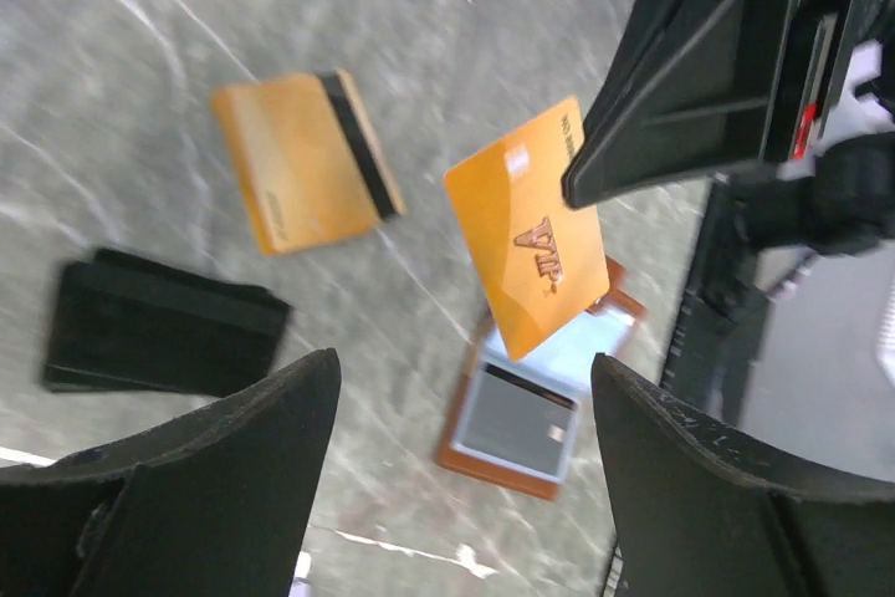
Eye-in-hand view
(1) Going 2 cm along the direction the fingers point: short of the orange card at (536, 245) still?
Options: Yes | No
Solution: Yes
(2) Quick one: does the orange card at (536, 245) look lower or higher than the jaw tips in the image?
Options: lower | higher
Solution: higher
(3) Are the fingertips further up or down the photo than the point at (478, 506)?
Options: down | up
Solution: up
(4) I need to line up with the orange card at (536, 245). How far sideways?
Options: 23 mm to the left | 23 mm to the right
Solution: 23 mm to the right
